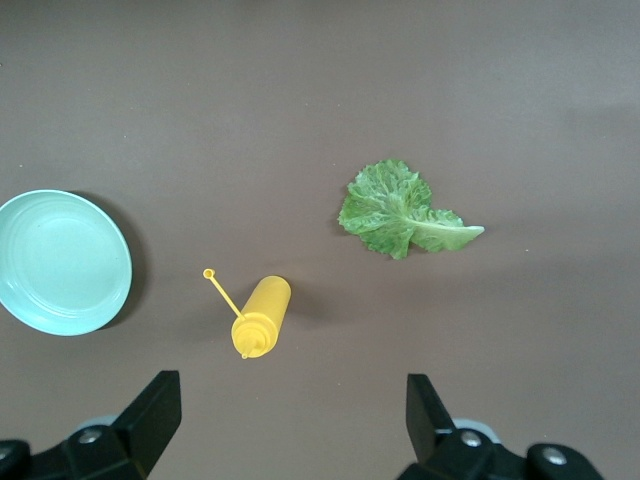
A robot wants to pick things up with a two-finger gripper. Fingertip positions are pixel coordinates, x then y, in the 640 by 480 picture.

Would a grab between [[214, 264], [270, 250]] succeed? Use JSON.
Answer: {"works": false, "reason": "finger_hits_object"}

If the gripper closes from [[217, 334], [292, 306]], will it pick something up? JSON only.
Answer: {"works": true}

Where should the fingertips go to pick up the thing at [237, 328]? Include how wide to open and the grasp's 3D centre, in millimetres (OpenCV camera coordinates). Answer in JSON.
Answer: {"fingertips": [[227, 328], [284, 316]], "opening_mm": 62, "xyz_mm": [-70, 85, 406]}

